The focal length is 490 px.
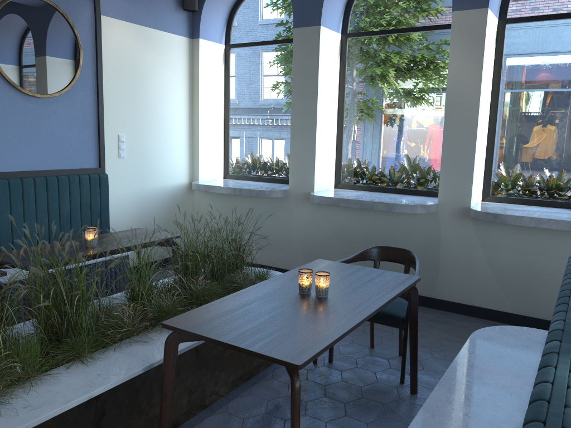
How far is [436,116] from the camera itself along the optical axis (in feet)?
16.2

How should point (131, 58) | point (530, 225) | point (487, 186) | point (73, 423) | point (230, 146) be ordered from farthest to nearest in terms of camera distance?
point (230, 146), point (131, 58), point (487, 186), point (530, 225), point (73, 423)

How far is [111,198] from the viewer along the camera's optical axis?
202 inches

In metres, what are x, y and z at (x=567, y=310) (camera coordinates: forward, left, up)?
(1.87, -1.07, -0.36)

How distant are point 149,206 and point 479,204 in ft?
11.4

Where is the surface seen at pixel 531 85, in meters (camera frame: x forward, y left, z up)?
(4.47, -2.22, 1.16)

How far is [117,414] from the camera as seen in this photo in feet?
7.44

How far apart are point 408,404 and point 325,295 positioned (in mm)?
990

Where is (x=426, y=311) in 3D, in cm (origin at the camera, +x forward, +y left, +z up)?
(460, -131, -90)

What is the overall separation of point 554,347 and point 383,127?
3.98 meters

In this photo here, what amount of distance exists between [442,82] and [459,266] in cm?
182

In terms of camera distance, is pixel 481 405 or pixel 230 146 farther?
pixel 230 146

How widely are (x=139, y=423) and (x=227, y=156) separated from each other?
14.3 ft

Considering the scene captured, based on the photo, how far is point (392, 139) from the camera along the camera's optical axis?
522 cm

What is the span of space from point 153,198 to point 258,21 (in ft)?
8.05

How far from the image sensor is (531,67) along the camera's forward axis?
4457 mm

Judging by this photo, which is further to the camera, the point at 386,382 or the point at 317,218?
the point at 317,218

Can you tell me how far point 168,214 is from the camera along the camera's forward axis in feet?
19.2

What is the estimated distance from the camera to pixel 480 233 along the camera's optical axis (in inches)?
172

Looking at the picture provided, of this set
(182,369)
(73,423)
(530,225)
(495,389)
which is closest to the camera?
(73,423)

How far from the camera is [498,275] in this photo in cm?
434

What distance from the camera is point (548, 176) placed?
14.7ft

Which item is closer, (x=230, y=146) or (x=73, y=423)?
(x=73, y=423)
